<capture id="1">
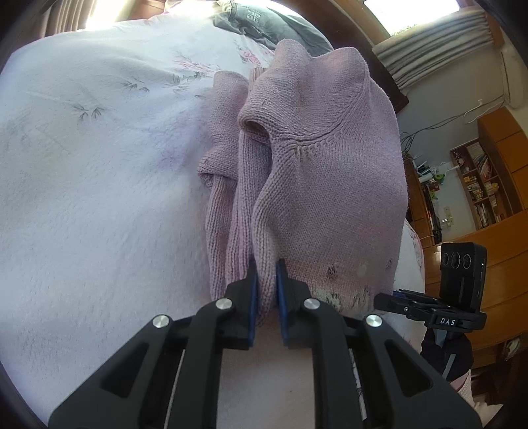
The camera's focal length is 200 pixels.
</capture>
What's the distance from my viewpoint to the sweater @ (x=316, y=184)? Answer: 5.2 inches
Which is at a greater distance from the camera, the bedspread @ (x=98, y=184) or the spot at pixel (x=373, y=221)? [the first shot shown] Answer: the spot at pixel (x=373, y=221)
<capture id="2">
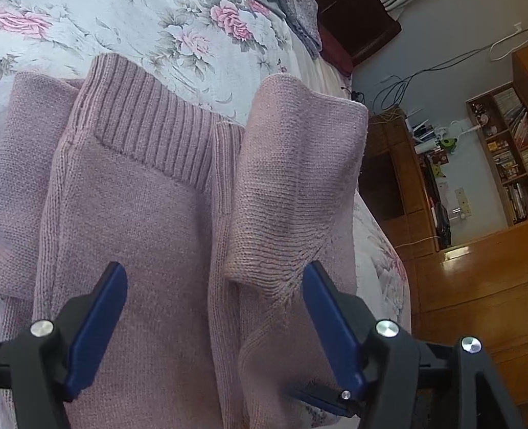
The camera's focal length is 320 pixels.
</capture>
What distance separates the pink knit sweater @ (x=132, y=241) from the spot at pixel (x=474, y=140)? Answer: 120.5 inches
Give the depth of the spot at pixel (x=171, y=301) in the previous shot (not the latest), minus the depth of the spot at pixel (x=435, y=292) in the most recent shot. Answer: -67.3 inches
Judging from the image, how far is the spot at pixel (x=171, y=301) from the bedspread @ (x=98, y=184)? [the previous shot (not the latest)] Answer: 3.9 inches
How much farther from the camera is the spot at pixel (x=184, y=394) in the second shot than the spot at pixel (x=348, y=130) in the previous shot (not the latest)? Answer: 1.5 inches
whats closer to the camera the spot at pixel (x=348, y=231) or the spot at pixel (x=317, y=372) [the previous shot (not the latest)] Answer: the spot at pixel (x=317, y=372)
